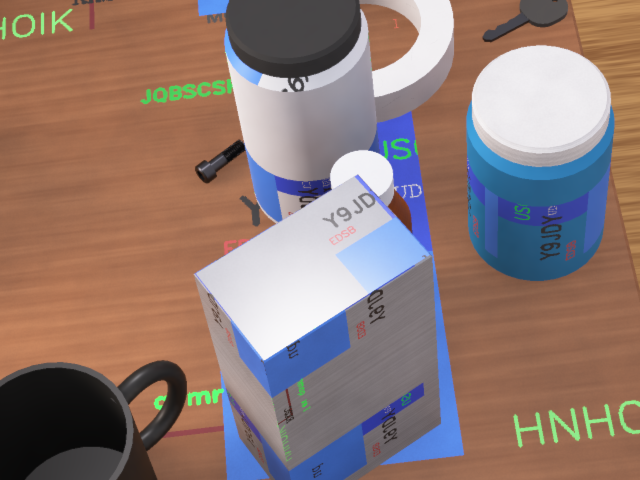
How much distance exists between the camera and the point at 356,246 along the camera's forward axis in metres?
0.706

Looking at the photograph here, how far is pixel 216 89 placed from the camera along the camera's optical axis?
0.970 metres

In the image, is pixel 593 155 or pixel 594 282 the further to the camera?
pixel 594 282

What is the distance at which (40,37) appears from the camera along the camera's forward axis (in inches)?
39.59

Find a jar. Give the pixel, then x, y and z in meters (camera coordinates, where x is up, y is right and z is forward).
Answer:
(299, 94), at (0.072, -0.010, 0.796)

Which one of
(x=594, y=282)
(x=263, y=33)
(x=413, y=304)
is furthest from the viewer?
(x=594, y=282)

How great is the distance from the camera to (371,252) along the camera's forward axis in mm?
703

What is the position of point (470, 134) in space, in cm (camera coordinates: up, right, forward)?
(5.3, 7.6, 80.9)

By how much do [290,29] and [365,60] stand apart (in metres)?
0.045

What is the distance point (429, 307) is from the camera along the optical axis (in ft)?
2.403

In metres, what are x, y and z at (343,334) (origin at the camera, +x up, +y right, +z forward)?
(-0.041, 0.010, 0.701)

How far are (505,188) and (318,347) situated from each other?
0.162m

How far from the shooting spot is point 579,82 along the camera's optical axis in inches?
31.41

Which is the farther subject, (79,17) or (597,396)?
(79,17)

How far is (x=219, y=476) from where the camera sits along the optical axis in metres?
0.826

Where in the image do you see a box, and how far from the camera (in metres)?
[327, 337], 0.695 metres

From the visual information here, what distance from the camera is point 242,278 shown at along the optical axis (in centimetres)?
70.1

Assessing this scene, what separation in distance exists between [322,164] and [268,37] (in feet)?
0.283

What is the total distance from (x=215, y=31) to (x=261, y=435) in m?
0.316
